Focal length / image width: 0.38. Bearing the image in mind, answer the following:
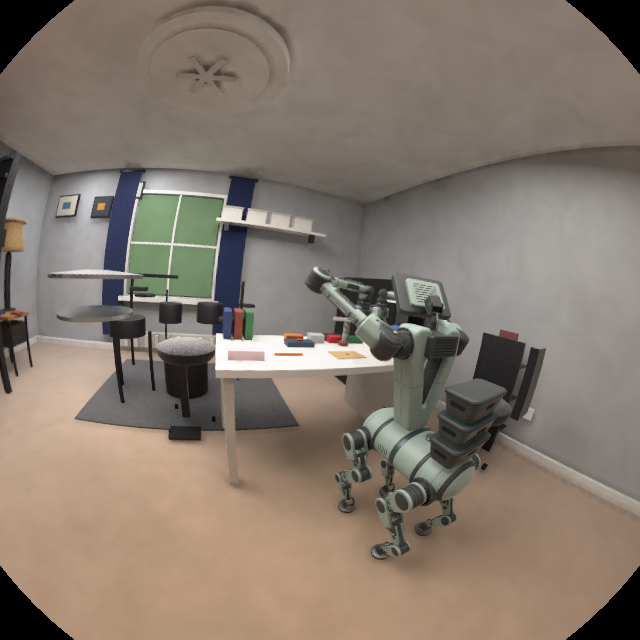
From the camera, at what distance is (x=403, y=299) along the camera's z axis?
2.940 ft

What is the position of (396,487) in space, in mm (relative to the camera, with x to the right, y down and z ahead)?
(473, 1035, 1203)

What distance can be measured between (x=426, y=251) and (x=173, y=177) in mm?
3637

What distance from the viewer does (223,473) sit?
1.171 m

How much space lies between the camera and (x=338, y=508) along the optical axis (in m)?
1.027

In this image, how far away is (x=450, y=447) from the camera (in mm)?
608

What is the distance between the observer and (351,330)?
9.195ft

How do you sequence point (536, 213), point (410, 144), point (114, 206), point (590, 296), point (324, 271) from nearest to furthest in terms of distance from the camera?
point (324, 271) → point (590, 296) → point (536, 213) → point (410, 144) → point (114, 206)

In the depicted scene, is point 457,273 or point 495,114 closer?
point 495,114

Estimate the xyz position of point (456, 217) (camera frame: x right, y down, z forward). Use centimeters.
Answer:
(152.0, -114.2, 224.7)

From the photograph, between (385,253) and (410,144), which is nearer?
(410,144)

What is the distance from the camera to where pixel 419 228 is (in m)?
2.792

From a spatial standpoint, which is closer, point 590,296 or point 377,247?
point 590,296

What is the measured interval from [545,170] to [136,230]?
475.4cm

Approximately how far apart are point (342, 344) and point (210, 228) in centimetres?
258.3

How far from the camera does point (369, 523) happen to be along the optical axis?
3.036ft

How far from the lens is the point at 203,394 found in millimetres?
2038

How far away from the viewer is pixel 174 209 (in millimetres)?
2717

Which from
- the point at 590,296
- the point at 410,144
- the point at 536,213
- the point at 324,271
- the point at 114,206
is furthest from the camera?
the point at 114,206

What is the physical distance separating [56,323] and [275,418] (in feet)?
12.571

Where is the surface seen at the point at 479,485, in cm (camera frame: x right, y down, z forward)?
(107.7, 111.8, 112.1)

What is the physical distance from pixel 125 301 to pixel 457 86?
435.5 cm

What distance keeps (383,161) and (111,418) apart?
12.003 ft
